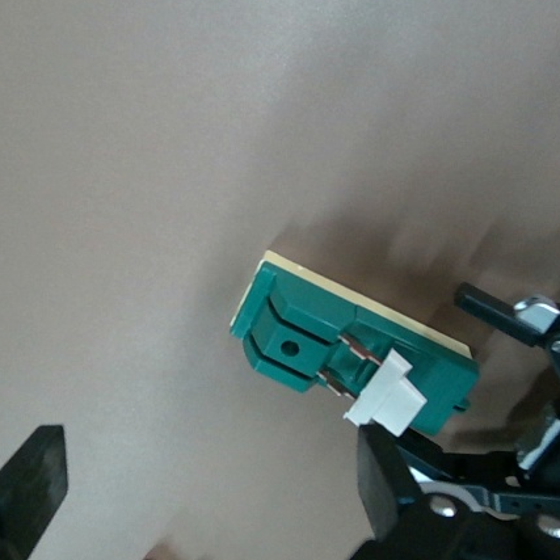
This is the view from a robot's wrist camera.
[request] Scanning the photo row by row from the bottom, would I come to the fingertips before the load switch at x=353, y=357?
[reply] yes
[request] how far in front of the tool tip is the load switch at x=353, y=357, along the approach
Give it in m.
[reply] about 0.082 m
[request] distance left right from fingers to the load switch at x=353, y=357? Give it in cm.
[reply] right 6.5 cm
